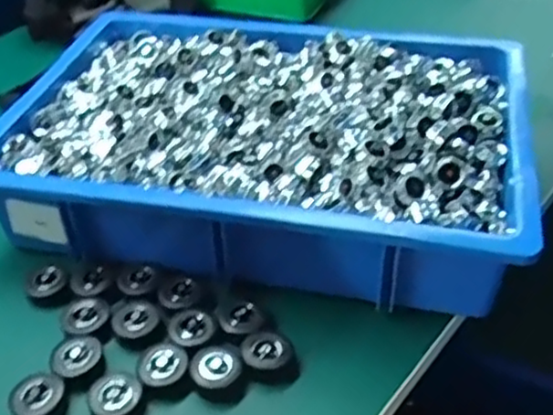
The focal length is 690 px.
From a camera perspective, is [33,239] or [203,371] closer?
[203,371]

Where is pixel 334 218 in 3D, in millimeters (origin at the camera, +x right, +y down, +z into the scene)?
(41, 7, 488)

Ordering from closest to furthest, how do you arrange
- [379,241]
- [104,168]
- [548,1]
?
[379,241]
[104,168]
[548,1]

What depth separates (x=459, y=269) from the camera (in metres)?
0.478

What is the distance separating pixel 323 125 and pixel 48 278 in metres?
0.254

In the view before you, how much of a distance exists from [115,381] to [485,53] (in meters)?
0.436

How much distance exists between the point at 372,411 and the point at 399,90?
25.7 centimetres

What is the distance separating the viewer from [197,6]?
0.932 metres

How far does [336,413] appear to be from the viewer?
1.585ft

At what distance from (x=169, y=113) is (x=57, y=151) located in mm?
100

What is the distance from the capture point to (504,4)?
940mm

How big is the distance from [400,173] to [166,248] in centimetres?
18.9

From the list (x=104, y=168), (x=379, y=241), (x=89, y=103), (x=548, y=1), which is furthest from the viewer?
(x=548, y=1)

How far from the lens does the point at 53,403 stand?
18.38 inches

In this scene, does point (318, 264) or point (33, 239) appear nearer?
point (318, 264)

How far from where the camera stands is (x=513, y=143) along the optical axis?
1.791 ft

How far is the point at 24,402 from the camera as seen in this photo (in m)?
0.465

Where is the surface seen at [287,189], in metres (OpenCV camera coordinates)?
(0.009, -0.013, 0.515)

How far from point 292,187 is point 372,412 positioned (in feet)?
0.561

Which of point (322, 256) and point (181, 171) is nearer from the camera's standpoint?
point (322, 256)

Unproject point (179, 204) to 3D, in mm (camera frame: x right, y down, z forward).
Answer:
(-71, -2, 500)

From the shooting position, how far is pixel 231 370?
0.476m

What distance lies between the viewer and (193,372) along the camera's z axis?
0.476 metres
